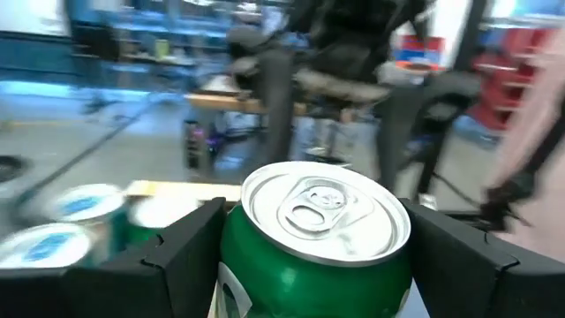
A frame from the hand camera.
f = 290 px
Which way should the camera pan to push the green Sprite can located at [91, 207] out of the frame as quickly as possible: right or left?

right

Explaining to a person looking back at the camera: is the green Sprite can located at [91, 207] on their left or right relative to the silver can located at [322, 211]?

right

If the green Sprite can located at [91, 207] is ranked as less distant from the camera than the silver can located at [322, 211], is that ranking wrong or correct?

wrong

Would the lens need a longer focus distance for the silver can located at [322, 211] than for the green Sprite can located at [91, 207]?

no

